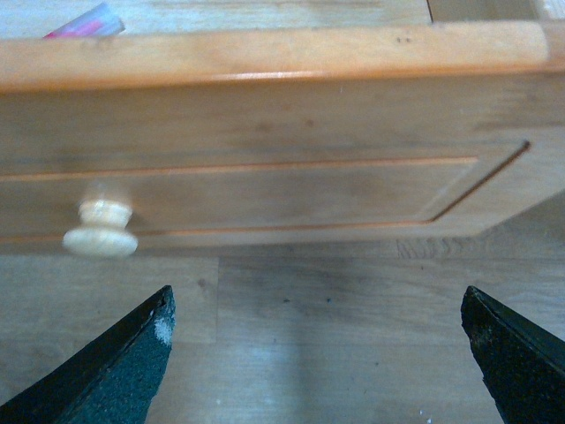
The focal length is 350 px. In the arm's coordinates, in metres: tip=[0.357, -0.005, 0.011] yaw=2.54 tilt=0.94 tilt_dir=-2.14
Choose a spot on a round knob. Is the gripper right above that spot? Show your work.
Round knob: at (100, 231)
Where the gripper would land: (299, 351)
Error right in the image ≈ -0.075 m
Error up in the image ≈ 0.025 m
Image right, in the arm's axes = (cos(yaw), sin(yaw)) = (cos(2.54), sin(2.54)) = (-0.824, 0.566)
Image up, in the arm's axes = (-sin(yaw), cos(yaw)) = (-0.566, -0.824)
Move = error right · image right + error up · image up = -0.075 · (-0.824, 0.566) + 0.025 · (-0.566, -0.824) = (0.048, -0.063) m
Goal = tip + move = (0.357, -0.005) + (0.048, -0.063) = (0.405, -0.068) m
Distance to move = √(0.048² + (-0.063)²) = 0.079 m
Lined up (within 0.02 m)? 0.079 ≥ 0.02, so no
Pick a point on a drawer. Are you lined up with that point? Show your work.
Drawer: at (282, 185)
Where the gripper would land: (299, 351)
Error right in the image ≈ -0.009 m
Error up in the image ≈ 0.038 m
Image right, in the arm's axes = (cos(yaw), sin(yaw)) = (cos(2.54), sin(2.54)) = (-0.824, 0.566)
Image up, in the arm's axes = (-sin(yaw), cos(yaw)) = (-0.566, -0.824)
Move = error right · image right + error up · image up = -0.009 · (-0.824, 0.566) + 0.038 · (-0.566, -0.824) = (-0.014, -0.036) m
Goal = tip + move = (0.357, -0.005) + (-0.014, -0.036) = (0.343, -0.041) m
Distance to move = √((-0.014)² + (-0.036)²) = 0.039 m
Lined up (within 0.02 m)? 0.039 ≥ 0.02, so no
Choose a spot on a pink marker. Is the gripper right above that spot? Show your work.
Pink marker: at (82, 25)
Where the gripper would land: (299, 351)
Error right in the image ≈ -0.127 m
Error up in the image ≈ 0.160 m
Image right, in the arm's axes = (cos(yaw), sin(yaw)) = (cos(2.54), sin(2.54)) = (-0.824, 0.566)
Image up, in the arm's axes = (-sin(yaw), cos(yaw)) = (-0.566, -0.824)
Move = error right · image right + error up · image up = -0.127 · (-0.824, 0.566) + 0.160 · (-0.566, -0.824) = (0.014, -0.204) m
Goal = tip + move = (0.357, -0.005) + (0.014, -0.204) = (0.371, -0.209) m
Distance to move = √(0.014² + (-0.204)²) = 0.204 m
Lined up (within 0.02 m)? 0.204 ≥ 0.02, so no
